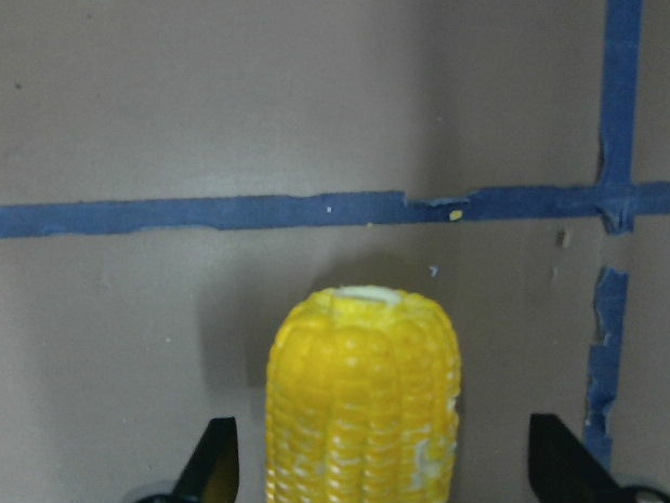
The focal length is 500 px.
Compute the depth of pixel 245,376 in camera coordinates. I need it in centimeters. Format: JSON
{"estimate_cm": 15.8}
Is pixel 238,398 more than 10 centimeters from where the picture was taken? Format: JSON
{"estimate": true}
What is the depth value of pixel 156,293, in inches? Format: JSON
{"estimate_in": 6.0}
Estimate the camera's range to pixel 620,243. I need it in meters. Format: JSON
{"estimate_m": 0.147}
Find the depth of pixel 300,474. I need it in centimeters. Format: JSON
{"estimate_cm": 12.8}
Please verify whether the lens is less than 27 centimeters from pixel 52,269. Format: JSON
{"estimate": true}
